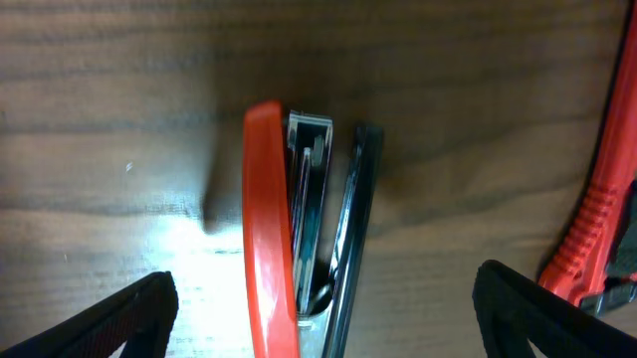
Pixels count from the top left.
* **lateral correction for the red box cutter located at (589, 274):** right
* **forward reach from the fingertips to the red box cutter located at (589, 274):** 0.02 meters
